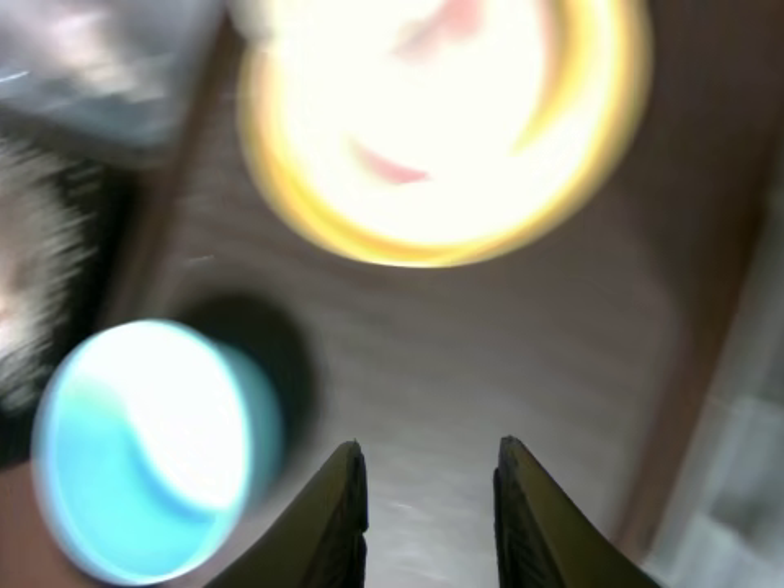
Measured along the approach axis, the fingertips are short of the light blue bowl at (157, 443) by 6.5 inches.
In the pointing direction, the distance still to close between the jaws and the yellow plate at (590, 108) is 7.2 inches.
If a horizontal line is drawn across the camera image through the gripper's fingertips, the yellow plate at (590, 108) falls above it.
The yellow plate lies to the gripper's right.
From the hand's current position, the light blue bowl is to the left.
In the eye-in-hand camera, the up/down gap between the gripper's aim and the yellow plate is 1.9 inches up.
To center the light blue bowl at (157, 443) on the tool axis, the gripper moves 6.0 inches left and 5.3 inches down.
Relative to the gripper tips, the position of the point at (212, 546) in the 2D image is lower.
